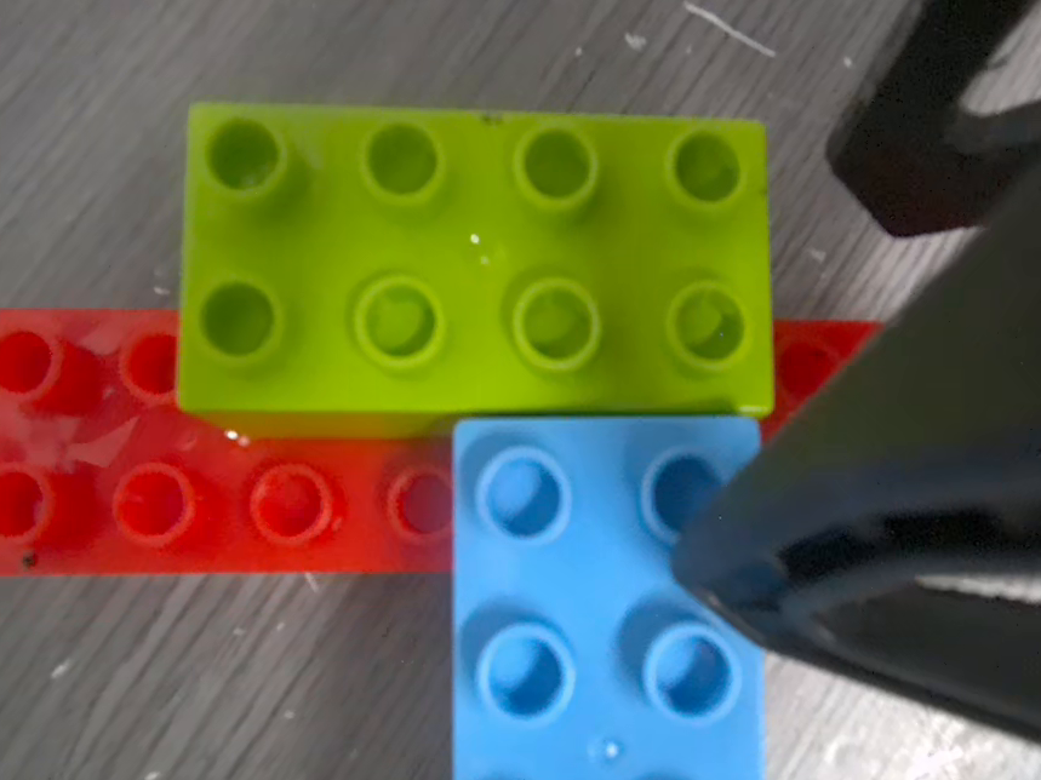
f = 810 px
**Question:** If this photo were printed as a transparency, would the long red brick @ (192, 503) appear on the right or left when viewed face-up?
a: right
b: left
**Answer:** b: left

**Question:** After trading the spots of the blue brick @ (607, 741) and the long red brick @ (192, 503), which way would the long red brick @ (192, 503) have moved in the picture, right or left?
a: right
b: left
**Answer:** a: right

